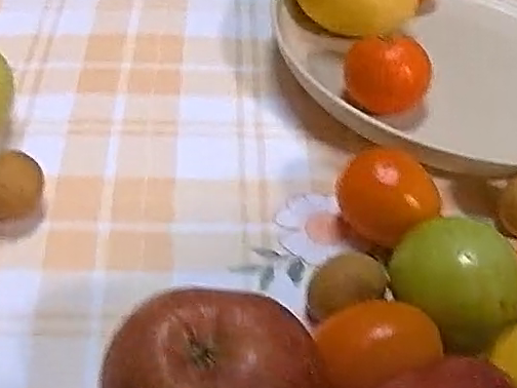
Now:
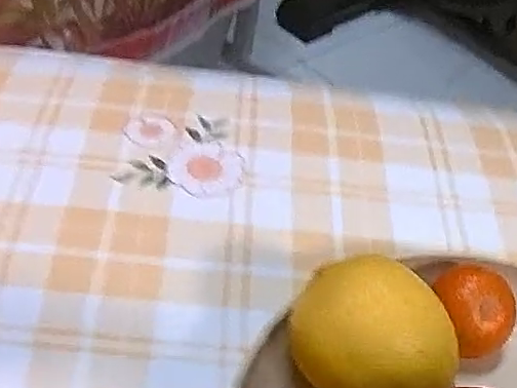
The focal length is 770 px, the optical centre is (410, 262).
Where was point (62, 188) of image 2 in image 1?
out of view
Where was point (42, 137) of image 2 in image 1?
out of view
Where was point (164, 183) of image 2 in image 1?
out of view
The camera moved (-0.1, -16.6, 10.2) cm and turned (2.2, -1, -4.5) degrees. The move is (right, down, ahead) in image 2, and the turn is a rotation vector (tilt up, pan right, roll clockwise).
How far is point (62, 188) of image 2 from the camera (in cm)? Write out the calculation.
Same point in image 1: out of view, so can't triangulate
Depth by eye ≈ 33.1 cm
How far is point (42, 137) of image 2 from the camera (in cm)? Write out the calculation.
Same point in image 1: out of view, so can't triangulate
Depth by eye ≈ 35.0 cm
